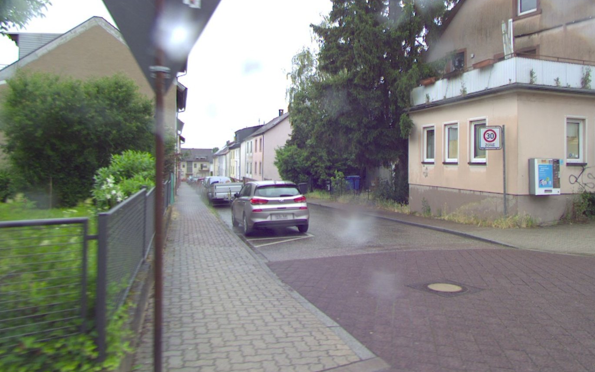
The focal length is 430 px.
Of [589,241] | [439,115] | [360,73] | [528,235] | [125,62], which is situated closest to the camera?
[589,241]

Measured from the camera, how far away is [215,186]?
23.0 m

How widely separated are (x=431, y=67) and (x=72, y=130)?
14.8 m

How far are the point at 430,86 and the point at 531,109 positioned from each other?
488 cm

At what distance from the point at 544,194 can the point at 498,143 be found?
202cm

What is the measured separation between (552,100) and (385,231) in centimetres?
634

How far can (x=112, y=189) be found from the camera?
764 centimetres

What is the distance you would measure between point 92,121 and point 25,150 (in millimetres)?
2662

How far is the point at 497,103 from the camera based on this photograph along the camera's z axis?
1317 centimetres

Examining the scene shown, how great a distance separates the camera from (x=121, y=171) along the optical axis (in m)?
8.66

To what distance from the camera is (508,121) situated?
1283cm

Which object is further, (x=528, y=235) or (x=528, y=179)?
(x=528, y=179)

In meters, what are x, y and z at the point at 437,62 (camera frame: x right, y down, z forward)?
(6.12, -5.18, 18.46)

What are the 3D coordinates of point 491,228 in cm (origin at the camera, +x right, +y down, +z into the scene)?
(560, 116, 1250)

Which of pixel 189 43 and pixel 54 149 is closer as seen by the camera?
pixel 189 43

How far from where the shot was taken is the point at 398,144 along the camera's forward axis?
2183cm

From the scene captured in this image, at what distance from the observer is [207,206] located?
22603 millimetres

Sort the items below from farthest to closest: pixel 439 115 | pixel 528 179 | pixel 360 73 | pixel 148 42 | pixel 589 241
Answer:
pixel 360 73 > pixel 439 115 > pixel 528 179 > pixel 589 241 > pixel 148 42

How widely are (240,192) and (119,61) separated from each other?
16.2 meters

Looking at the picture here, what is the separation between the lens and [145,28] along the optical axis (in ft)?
9.22

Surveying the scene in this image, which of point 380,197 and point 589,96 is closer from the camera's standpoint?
point 589,96

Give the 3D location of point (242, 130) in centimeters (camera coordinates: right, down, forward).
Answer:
(-932, -905, 7333)

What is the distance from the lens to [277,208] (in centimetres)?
1155
